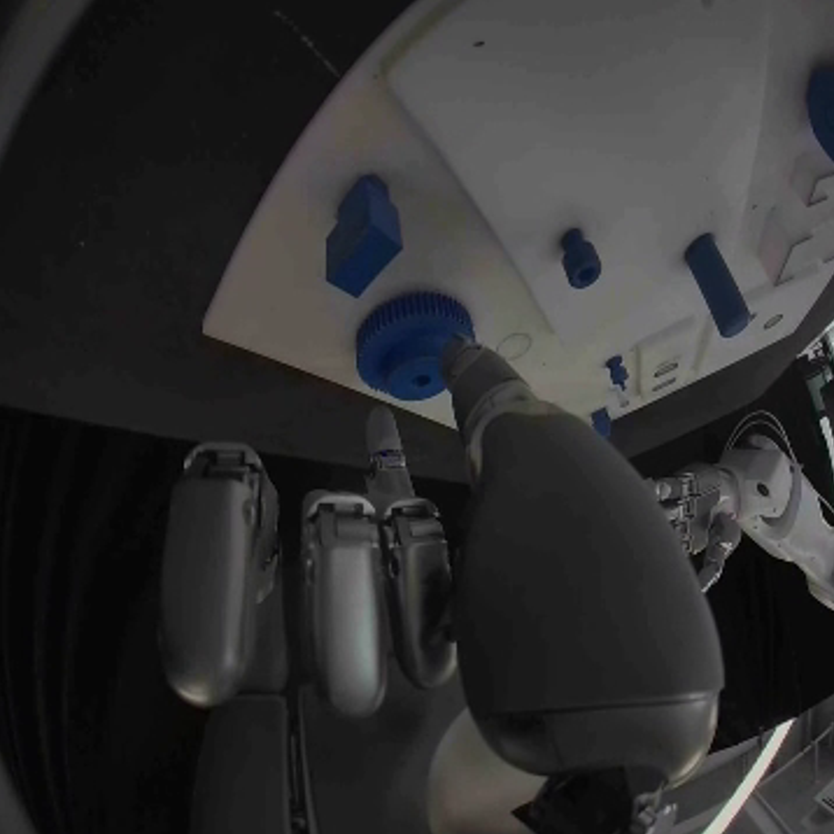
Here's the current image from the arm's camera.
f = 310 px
In Hebrew reading order, which of the blue cylinder seen at (709, 266) or the blue gear would be read last?
(a) the blue cylinder (b) the blue gear

b

Pulled directly away from the camera, would the blue gear lead the way ahead of the blue block seen at (366, 236)?
(a) no (b) yes

b

Drawing a vertical divider line midway between the blue gear and the blue cylinder seen at (709, 266), which side of it is the blue cylinder seen at (709, 266) on, left or right?
(a) left (b) right

b

